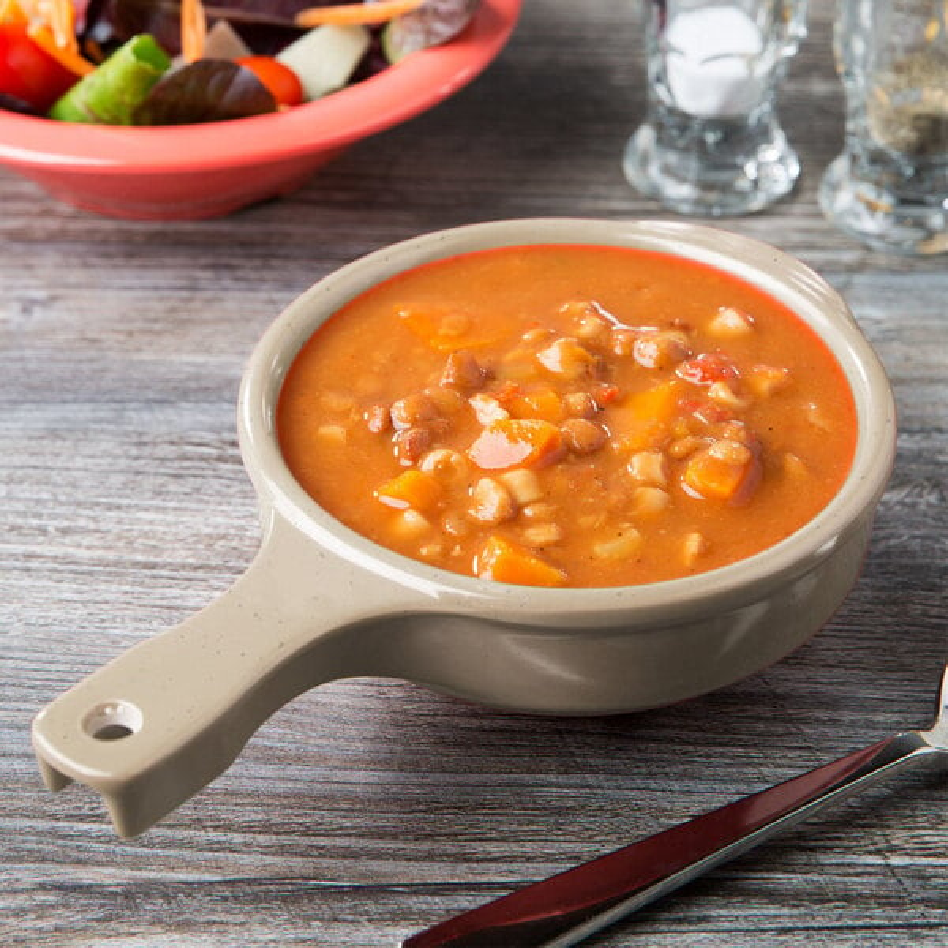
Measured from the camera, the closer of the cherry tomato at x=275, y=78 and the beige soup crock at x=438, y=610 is the beige soup crock.
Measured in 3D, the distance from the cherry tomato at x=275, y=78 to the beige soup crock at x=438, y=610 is 0.25 m.
